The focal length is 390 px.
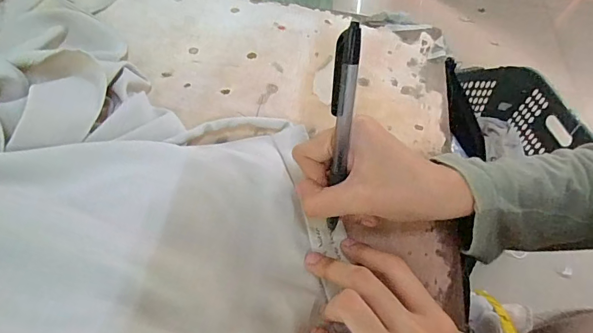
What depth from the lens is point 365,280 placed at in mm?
222

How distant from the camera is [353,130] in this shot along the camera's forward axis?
24.9 cm

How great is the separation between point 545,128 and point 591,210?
861mm

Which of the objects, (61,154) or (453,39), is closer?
(61,154)

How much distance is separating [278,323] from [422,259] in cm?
11.2

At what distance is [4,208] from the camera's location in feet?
0.68

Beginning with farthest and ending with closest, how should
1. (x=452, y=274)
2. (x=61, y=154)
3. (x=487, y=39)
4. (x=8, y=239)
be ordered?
(x=487, y=39) → (x=452, y=274) → (x=61, y=154) → (x=8, y=239)

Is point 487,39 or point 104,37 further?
point 487,39

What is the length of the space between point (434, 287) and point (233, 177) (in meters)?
0.16

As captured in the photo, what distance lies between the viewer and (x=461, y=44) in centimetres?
179.3

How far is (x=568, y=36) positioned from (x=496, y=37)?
1.342 ft

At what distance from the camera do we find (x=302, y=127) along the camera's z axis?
323 millimetres

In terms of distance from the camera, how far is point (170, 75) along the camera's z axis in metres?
0.36

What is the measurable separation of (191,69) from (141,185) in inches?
6.34

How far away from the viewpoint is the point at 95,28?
1.228 ft

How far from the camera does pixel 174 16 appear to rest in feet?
1.34

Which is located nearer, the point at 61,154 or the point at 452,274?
the point at 61,154

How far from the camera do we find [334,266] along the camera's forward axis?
0.24 metres

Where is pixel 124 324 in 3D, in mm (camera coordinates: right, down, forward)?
(-92, 85, 210)

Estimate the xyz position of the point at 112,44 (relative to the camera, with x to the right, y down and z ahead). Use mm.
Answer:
(-173, -115, 368)

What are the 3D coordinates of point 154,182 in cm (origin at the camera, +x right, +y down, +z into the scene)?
(-8.9, 1.0, 24.7)

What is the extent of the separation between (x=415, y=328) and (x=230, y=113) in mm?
223

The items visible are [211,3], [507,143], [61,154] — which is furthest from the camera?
[507,143]
